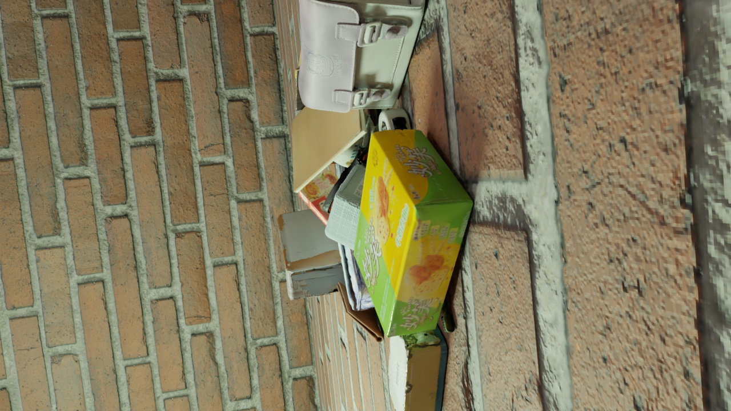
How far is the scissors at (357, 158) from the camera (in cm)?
86.9
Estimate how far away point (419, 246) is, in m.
0.61
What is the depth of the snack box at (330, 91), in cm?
90.8
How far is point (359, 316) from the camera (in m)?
1.06
